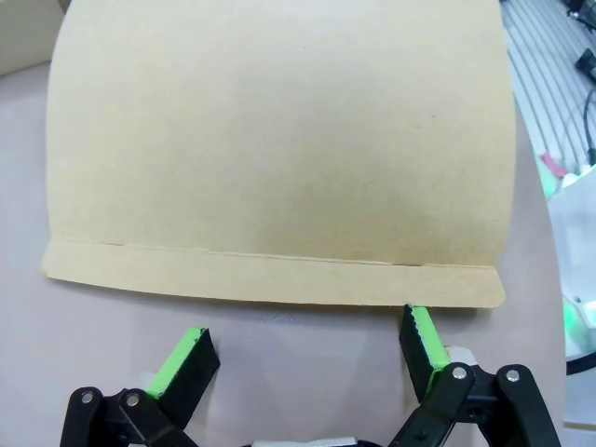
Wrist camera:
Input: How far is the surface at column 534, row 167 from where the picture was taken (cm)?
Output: 17.5
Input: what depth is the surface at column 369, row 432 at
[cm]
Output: 12.6
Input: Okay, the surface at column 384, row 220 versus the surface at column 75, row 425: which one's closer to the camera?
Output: surface at column 75, row 425
